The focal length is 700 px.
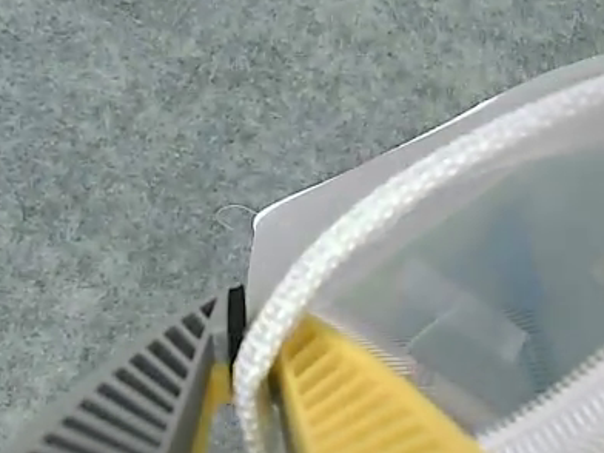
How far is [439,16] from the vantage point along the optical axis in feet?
0.983

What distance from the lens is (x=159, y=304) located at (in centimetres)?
28.4

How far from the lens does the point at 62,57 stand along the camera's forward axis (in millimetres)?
277

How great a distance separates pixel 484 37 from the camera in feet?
0.993

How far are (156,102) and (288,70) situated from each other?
5.7 cm

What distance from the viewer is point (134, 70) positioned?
0.281 metres

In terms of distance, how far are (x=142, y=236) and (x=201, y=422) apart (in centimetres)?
19.3

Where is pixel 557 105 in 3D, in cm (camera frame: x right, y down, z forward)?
(3.6, -1.7, 10.0)

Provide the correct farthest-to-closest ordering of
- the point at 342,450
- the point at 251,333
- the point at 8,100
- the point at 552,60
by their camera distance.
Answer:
1. the point at 552,60
2. the point at 8,100
3. the point at 251,333
4. the point at 342,450

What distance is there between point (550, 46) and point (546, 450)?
23.4 cm

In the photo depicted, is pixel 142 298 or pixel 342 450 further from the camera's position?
pixel 142 298

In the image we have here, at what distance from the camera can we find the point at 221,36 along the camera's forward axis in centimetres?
28.6

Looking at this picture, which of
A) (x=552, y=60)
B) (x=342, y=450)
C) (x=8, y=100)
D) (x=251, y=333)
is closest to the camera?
(x=342, y=450)

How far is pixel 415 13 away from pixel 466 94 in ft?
0.135

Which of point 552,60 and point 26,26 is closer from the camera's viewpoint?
point 26,26

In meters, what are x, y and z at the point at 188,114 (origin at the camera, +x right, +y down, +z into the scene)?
(-0.046, -0.046, 0.284)

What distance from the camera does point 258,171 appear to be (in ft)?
0.949

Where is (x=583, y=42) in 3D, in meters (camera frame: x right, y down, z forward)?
(0.123, -0.081, 0.310)

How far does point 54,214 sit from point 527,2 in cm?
21.9

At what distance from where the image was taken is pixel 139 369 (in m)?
0.097

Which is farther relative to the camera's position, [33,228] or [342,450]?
[33,228]

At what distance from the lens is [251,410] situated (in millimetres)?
108
